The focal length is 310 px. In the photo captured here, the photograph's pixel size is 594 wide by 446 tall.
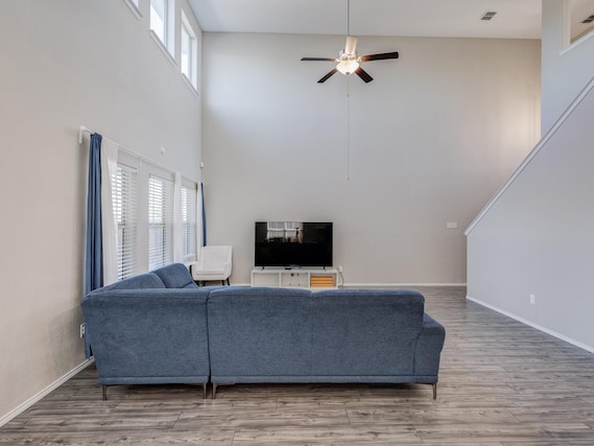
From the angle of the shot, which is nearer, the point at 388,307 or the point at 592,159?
the point at 388,307

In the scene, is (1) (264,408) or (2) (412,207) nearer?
(1) (264,408)

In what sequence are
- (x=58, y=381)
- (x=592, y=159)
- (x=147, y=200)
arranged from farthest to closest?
1. (x=147, y=200)
2. (x=592, y=159)
3. (x=58, y=381)

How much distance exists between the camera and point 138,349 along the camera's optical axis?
2325 millimetres

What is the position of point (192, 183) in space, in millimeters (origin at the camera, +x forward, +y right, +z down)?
(6103, -2039, -776)

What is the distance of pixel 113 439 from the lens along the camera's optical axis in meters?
2.01

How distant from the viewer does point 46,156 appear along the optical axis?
8.17 ft

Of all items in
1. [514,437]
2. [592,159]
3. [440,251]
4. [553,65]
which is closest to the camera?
[514,437]

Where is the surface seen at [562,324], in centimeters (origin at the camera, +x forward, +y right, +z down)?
(363, 313, 119)

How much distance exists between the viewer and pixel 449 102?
6.74m

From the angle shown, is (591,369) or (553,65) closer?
(591,369)

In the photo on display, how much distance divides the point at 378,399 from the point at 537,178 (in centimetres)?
355

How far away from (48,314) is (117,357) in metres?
0.72

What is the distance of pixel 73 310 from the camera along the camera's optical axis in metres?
2.81

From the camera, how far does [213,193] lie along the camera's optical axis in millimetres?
6651

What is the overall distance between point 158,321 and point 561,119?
4.69 m

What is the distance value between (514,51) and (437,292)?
551cm

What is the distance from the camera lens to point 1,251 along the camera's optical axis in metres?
2.11

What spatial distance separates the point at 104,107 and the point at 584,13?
7914 mm

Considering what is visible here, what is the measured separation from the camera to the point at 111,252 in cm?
304

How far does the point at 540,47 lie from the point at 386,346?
8.01m

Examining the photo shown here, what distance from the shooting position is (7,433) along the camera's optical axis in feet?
6.69

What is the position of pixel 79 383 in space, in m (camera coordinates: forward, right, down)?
(2.67, -1.85, 1.37)
